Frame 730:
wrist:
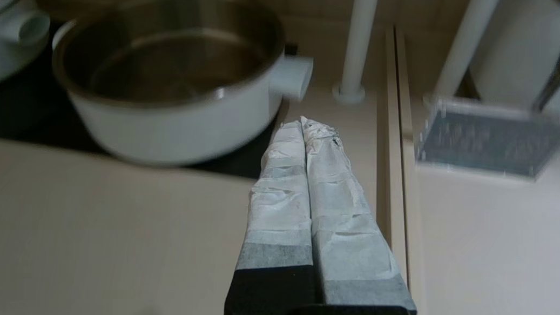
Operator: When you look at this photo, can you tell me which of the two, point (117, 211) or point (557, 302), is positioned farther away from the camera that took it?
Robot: point (117, 211)
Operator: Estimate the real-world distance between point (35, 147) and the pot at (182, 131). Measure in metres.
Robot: 0.232
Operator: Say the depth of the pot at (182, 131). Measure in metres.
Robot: 0.439
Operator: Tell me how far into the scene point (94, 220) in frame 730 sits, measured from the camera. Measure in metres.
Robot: 0.420
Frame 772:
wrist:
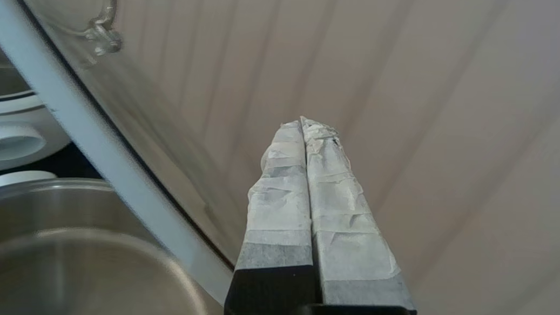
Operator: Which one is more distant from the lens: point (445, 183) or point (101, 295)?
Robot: point (101, 295)
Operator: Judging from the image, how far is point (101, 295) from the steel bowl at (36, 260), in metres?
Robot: 0.084
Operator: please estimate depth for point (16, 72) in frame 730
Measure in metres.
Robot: 0.609
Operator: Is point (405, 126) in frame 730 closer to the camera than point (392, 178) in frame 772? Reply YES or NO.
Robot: NO
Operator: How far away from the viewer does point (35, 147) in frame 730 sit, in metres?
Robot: 0.486
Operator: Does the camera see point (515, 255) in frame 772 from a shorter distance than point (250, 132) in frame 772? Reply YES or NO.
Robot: YES
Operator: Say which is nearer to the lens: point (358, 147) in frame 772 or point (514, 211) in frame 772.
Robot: point (514, 211) in frame 772
